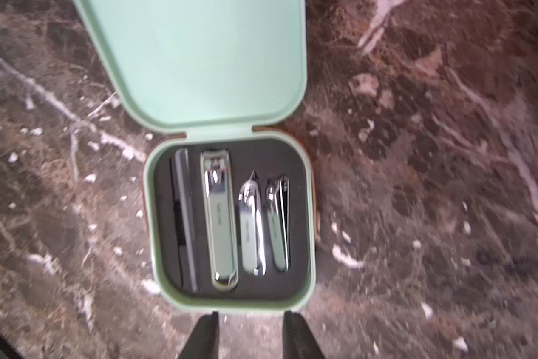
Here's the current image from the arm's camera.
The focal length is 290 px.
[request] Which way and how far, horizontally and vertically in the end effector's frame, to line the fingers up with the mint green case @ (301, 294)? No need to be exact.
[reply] right by 3 centimetres and down by 6 centimetres
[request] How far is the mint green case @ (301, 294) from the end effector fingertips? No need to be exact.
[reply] 9 centimetres
